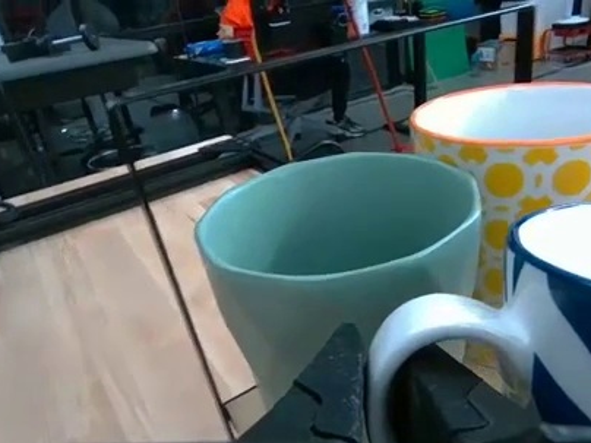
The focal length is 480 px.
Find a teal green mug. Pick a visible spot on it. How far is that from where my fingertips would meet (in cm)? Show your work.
Where the fingertips would meet: at (375, 345), depth ≈ 10.9 cm
Teal green mug: at (341, 236), depth ≈ 18.8 cm
Forward = object depth - fingertip depth = 18.8 - 10.9 = 7.9 cm
Right of the fingertips ≈ -0.6 cm
Down from the fingertips ≈ -3.0 cm
Total distance = √(forward² + right² + down²) = √(7.9² + (-0.6)² + (-3.0)²) = 8.5 cm
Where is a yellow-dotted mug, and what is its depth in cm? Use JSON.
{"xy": [588, 144], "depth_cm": 14.5}
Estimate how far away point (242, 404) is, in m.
0.267
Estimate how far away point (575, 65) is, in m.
3.715
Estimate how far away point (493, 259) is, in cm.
17.0
